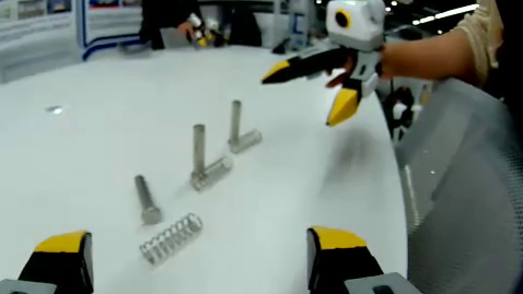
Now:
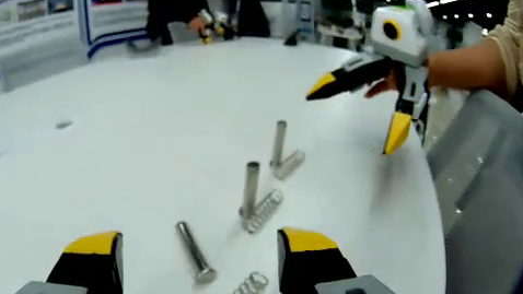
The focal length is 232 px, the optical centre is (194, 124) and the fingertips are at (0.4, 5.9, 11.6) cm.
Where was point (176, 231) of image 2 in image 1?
[134, 182]
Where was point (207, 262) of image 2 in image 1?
[154, 204]
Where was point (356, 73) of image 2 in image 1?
[311, 61]
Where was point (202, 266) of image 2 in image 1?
[149, 205]
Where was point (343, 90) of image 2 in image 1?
[298, 75]
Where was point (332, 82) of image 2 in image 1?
[286, 68]
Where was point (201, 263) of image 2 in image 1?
[149, 203]
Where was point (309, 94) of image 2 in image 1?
[264, 78]
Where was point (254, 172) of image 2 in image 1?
[200, 134]
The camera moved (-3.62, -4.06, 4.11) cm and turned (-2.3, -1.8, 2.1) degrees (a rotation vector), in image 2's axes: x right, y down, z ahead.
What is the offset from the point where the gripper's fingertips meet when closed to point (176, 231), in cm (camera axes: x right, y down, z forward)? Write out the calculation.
Match in image 1: (134, 182)
Lens distortion: too large to triangulate
Estimated depth ≈ 19.1 cm
Right of the camera ≈ -1.6 cm
Down from the camera ≈ 9.5 cm
From the fingertips = (right, down, depth) - fingertips = (-1.6, 9.5, 19.1) - (0.4, 5.9, 11.6) = (-2.0, 3.6, 7.5) cm
Would the fingertips close on that exact spot? no
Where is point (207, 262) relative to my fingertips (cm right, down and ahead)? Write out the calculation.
Match in image 1: (154, 204)
Lens distortion: too large to triangulate
Estimated depth ≈ 15.8 cm
Right of the camera ≈ 1.0 cm
Down from the camera ≈ 10.8 cm
From the fingertips = (right, down, depth) - fingertips = (1.0, 10.8, 15.8) - (0.4, 5.9, 11.6) = (0.6, 4.9, 4.2) cm
Would the fingertips close on that exact spot? no
